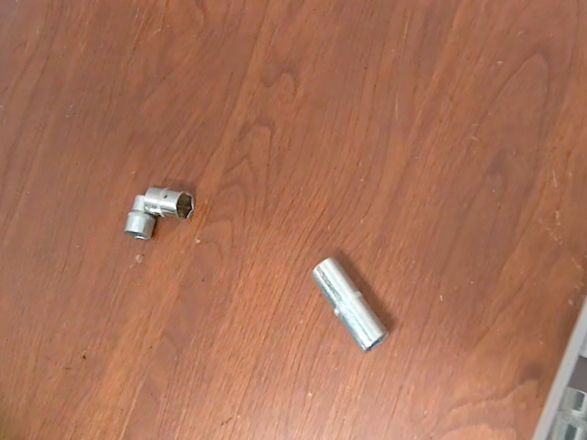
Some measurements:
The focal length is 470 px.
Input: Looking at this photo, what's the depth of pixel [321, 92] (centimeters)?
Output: The camera is 29.2cm from pixel [321, 92].
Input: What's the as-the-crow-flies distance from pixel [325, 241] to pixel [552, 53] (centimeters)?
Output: Close to 14.7cm.
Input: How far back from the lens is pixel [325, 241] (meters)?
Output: About 0.266m from the camera.
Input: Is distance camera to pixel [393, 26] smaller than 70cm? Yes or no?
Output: Yes
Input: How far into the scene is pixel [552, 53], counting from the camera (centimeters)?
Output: 23.8cm, roughly.
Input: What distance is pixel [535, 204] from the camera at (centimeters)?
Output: It's 22.2cm away.
